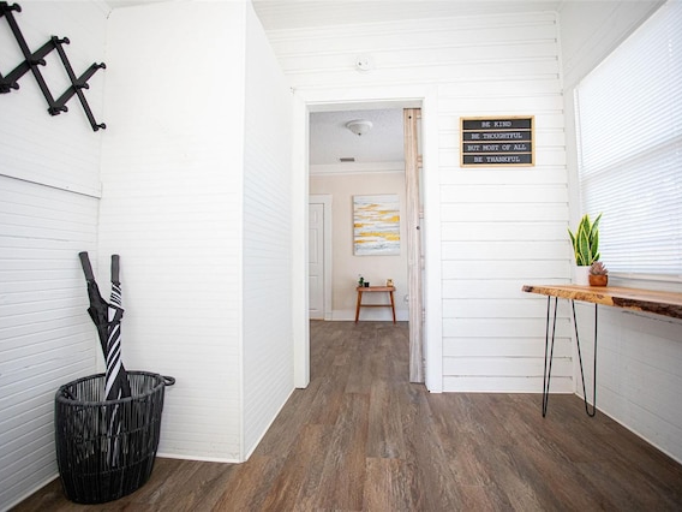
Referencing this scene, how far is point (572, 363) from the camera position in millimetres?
1993

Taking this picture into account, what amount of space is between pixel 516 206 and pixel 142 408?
7.61 ft

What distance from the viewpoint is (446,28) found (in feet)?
7.07

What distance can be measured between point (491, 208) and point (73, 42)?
94.3 inches

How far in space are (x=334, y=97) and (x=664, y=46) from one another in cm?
172

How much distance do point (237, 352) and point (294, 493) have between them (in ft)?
1.88

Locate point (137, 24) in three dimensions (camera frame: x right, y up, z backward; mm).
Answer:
(-975, 1110, -1470)

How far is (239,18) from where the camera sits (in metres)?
1.40

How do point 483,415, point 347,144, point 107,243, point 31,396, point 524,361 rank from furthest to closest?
point 347,144 > point 524,361 > point 483,415 > point 107,243 > point 31,396

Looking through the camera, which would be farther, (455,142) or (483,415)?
(455,142)

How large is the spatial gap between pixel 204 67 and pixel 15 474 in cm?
175

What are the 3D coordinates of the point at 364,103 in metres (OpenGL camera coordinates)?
(0.17, 1.10, -2.21)

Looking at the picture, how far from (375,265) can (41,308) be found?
413 cm

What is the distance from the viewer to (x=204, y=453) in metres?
1.34

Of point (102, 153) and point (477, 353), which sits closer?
point (102, 153)

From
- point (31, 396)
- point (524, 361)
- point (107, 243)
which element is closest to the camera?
point (31, 396)

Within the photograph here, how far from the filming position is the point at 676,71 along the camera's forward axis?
128 cm

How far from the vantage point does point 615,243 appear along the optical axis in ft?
5.37

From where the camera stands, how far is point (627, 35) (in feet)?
4.98

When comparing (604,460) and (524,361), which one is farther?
(524,361)

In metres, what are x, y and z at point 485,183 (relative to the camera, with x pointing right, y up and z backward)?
(0.99, 0.50, -2.09)

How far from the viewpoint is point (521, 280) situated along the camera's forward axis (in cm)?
205

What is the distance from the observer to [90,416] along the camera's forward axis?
3.47 ft
